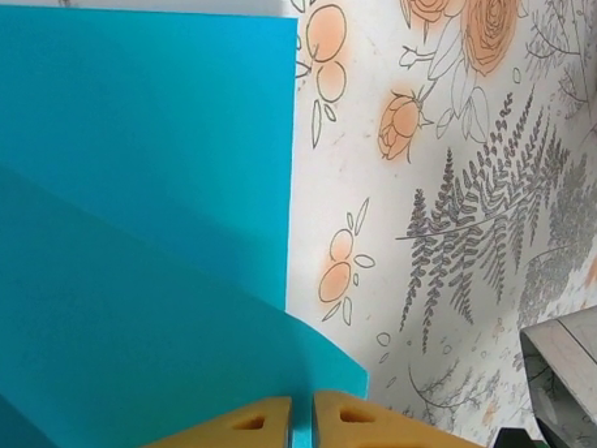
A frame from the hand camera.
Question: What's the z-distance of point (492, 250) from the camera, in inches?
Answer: Roughly 8.5 in.

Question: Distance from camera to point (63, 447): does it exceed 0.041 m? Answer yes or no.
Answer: Yes.

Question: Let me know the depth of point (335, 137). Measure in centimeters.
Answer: Roughly 11.7 cm.

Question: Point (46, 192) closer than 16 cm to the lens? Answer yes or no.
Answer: Yes.

